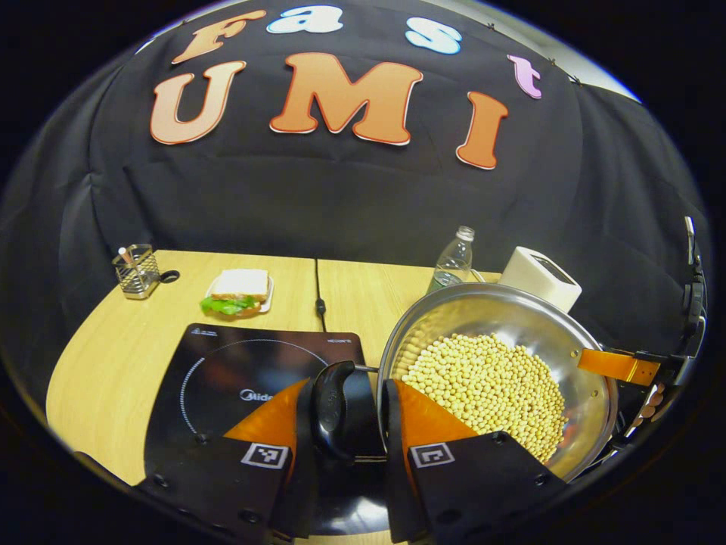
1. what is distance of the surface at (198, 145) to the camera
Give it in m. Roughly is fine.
About 0.47 m from the camera.
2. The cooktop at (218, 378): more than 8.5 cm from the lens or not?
yes
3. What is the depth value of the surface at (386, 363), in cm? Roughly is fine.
Estimated at 14 cm.
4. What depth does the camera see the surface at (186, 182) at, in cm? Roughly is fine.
About 52 cm from the camera.
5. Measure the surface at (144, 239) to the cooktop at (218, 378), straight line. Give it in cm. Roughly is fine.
Roughly 76 cm in a straight line.
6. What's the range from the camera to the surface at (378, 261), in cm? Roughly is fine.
The depth is 77 cm.
